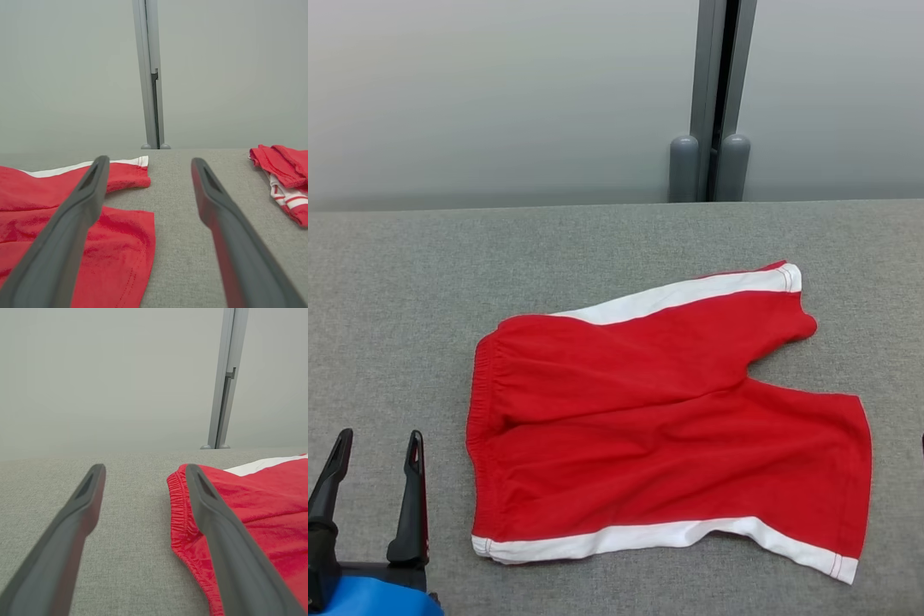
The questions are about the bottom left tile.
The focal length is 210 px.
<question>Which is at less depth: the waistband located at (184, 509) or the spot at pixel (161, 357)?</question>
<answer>Of the waistband located at (184, 509) and the spot at pixel (161, 357), the one in front from the camera's view is the waistband located at (184, 509).</answer>
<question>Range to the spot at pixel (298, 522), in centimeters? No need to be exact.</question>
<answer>The depth of the spot at pixel (298, 522) is 22 centimeters.</answer>
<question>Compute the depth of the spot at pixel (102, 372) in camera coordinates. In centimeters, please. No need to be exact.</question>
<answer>The spot at pixel (102, 372) has a depth from the camera of 65 centimeters.</answer>
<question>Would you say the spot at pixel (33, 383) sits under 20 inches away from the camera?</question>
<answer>No.</answer>
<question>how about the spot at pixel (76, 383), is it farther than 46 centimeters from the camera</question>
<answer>Yes.</answer>
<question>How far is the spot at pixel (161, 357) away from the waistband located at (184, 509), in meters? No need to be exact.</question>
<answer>The 3D distance between the spot at pixel (161, 357) and the waistband located at (184, 509) comes to 0.54 meters.</answer>
